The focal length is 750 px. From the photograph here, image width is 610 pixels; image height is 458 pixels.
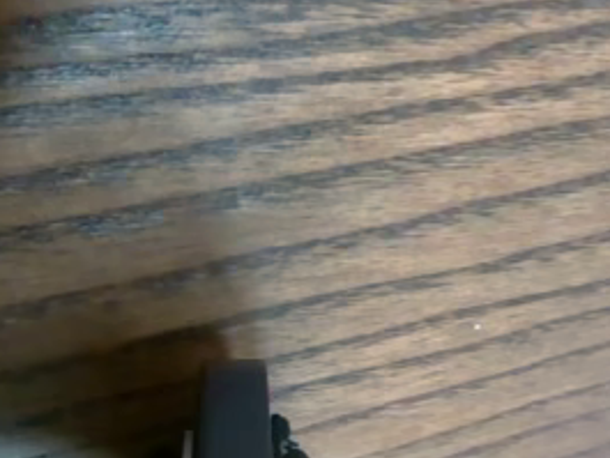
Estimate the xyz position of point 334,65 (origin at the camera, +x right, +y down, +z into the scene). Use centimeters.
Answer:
(0.3, -1.8, 8.5)

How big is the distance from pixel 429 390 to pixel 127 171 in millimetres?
62

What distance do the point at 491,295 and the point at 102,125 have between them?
6.5cm

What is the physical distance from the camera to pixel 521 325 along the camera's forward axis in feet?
0.393

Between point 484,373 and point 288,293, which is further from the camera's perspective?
point 484,373

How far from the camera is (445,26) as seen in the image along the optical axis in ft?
0.292

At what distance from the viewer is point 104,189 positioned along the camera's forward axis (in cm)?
7.8

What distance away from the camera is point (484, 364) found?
0.395 feet

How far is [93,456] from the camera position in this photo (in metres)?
0.093

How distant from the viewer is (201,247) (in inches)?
3.42

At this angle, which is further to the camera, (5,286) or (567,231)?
(567,231)

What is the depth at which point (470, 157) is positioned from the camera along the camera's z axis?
0.100 m

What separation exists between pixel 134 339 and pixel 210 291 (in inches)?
0.42

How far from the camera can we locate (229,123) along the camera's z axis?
8.2 centimetres

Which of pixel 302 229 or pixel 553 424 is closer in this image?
pixel 302 229

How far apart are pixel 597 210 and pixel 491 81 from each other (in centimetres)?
3.3

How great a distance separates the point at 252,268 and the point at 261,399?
0.052ft

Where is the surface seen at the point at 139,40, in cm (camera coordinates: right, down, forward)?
(-1.7, -1.9, 7.3)

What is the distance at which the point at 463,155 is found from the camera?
0.325 ft

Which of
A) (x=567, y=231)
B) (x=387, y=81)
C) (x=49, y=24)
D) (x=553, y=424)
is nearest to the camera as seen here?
(x=49, y=24)

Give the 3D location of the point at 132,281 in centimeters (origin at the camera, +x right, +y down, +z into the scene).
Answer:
(-2.0, 0.6, 8.5)

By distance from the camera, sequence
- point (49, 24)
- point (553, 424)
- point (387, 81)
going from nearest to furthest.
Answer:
1. point (49, 24)
2. point (387, 81)
3. point (553, 424)

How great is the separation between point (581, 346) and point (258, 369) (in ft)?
0.205
